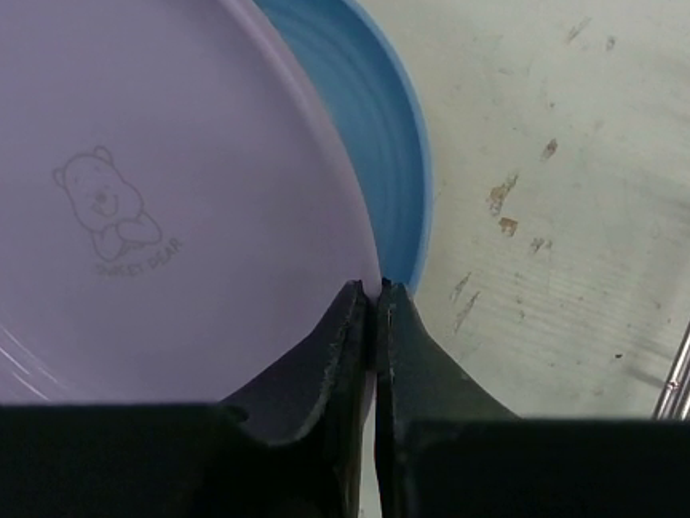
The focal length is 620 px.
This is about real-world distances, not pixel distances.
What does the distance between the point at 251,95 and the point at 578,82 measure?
6.65 inches

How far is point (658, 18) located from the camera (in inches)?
10.01

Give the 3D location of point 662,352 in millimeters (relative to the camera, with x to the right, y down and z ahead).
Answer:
(130, 39, 245)

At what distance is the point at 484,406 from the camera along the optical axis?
0.265ft

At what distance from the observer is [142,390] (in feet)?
0.738

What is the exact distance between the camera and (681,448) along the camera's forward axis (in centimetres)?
3.2

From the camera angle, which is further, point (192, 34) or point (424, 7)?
point (424, 7)

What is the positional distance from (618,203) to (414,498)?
249mm

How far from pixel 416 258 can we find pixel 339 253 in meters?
0.075

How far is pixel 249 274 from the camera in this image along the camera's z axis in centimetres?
18.6

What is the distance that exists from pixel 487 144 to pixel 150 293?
14.9 cm

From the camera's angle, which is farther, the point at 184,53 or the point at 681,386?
the point at 681,386

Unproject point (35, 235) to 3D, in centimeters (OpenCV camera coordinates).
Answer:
(-10.5, -0.8, 22.2)

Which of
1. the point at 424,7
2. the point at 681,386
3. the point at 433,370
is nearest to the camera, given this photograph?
the point at 433,370

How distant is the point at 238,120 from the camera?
0.521 ft

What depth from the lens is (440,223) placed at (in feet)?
0.873

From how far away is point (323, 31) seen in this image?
0.819 ft

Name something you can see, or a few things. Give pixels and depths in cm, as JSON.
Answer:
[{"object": "faint bear emblem", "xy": [103, 191], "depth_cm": 20.3}, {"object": "lavender plate", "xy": [13, 29], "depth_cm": 18.1}, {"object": "purple plate", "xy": [77, 155], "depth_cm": 19.9}]
